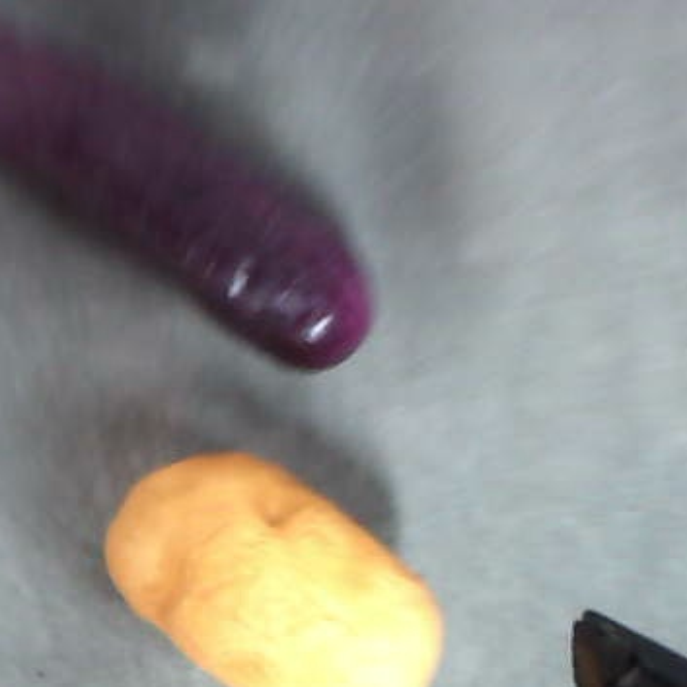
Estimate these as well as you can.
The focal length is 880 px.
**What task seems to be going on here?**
A gripper seems to be moving near some produce, perhaps to pick it up.

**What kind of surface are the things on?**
They are on a plain grey surface.

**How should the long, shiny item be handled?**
Grip gently around its middle.

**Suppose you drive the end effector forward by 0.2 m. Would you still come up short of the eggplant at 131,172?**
no

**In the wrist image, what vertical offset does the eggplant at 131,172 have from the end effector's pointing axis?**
Move 0.063 m up.

